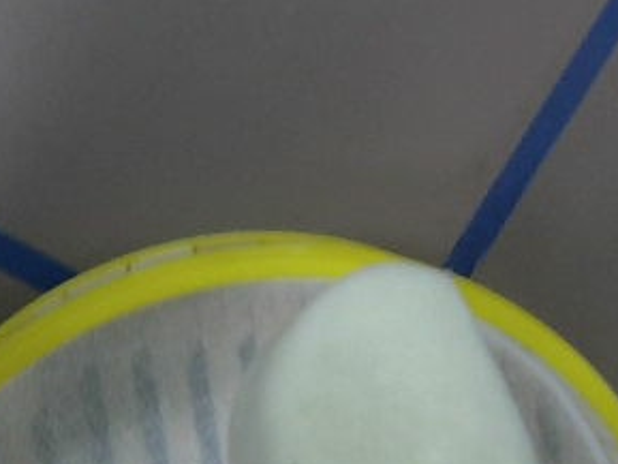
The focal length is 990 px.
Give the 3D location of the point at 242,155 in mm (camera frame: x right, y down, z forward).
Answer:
(-19, -22, 287)

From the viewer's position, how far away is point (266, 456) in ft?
0.566

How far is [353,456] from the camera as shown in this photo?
6.54 inches

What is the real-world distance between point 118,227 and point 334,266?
8.2cm

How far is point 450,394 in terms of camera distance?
16.8cm

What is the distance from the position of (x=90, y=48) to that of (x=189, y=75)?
2.7cm

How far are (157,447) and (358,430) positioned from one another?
9.6 centimetres

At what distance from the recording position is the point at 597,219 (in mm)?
303

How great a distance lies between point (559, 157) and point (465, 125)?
0.031m

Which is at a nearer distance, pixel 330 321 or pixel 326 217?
pixel 330 321

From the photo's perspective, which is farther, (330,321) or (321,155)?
(321,155)

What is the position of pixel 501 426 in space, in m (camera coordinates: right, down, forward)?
(0.033, 0.034, 0.169)

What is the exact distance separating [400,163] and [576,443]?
0.319ft

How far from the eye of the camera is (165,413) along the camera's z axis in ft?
0.811

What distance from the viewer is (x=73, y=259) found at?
28.1 centimetres

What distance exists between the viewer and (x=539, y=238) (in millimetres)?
301

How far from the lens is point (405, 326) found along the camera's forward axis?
0.172 metres

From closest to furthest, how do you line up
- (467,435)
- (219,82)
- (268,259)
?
(467,435) → (268,259) → (219,82)

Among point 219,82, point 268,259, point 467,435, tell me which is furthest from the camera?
point 219,82

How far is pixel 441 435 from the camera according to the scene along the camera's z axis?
6.48 inches

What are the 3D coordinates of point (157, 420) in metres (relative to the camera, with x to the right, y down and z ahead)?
(-0.038, 0.047, 0.247)

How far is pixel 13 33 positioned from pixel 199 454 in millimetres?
124

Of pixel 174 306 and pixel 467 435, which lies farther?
pixel 174 306
